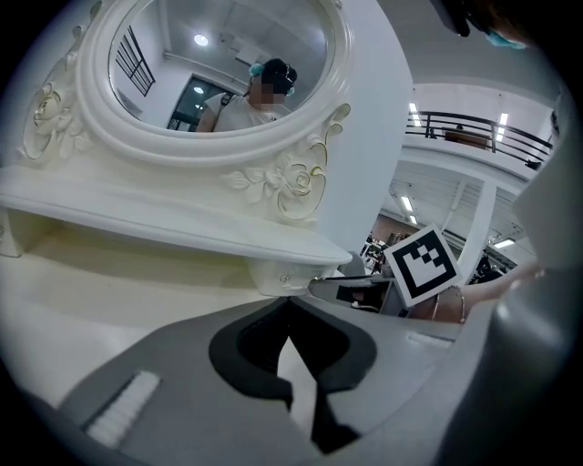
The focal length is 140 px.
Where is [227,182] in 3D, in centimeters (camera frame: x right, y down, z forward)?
(-10.2, -8.0, 21.0)

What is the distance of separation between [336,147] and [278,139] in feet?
0.695

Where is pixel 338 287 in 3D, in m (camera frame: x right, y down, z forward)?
(0.067, 0.077, 0.174)

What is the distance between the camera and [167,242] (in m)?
0.098

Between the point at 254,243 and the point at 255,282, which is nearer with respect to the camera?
the point at 254,243

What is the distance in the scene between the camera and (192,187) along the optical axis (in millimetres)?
184

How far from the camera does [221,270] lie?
0.212m

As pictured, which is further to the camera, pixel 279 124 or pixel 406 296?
pixel 279 124

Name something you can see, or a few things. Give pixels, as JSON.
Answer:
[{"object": "oval mirror", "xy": [219, 65]}]

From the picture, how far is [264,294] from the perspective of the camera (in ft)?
0.663

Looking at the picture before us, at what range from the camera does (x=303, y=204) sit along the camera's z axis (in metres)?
0.307

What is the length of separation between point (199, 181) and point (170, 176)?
0.046 m

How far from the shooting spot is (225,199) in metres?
0.220

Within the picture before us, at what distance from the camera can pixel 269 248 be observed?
0.152 metres

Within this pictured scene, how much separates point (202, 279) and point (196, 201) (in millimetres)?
123

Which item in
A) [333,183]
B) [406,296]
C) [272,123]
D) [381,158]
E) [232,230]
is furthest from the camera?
[381,158]

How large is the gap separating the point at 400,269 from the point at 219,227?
201 millimetres

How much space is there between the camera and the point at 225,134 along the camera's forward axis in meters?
0.166
